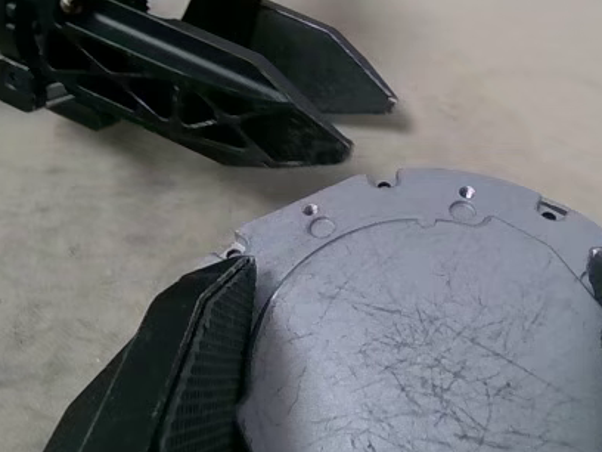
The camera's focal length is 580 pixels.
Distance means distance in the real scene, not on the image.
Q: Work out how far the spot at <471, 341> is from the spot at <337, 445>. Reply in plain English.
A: Somewhere around 2.5 cm.
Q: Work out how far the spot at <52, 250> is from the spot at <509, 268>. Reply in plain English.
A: Somewhere around 11.7 cm.
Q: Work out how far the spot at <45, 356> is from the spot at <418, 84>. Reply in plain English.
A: Somewhere around 13.5 cm.
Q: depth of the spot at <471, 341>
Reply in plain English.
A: About 8.8 cm from the camera.
